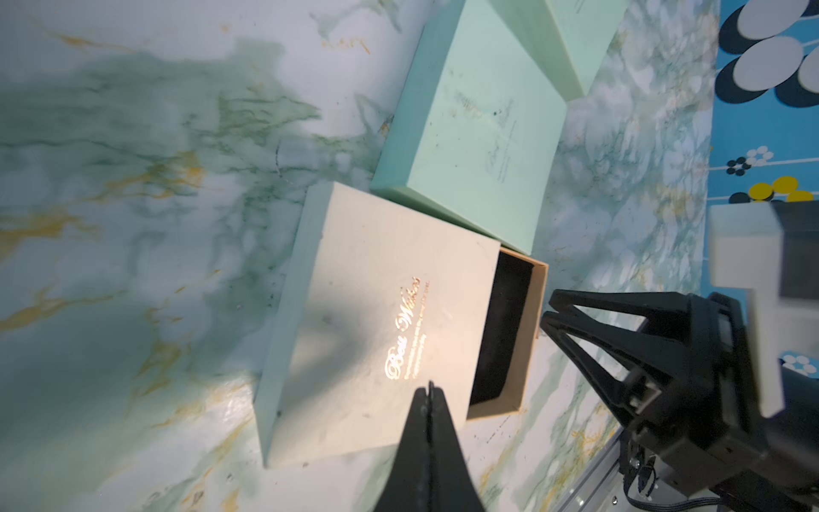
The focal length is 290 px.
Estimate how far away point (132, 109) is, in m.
0.093
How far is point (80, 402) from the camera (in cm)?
9.1
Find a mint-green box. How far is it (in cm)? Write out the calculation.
Location: (465, 164)
Edges: (450, 220), (512, 34)
Size in the image = sqrt((512 - 450)**2 + (220 - 34)**2) = 196 px
Real size ~ 9.3 cm
Distance from the camera = focal length * real size / size in the image = 290 * 9.3 / 196 = 13.8 cm
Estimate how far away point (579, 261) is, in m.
0.268
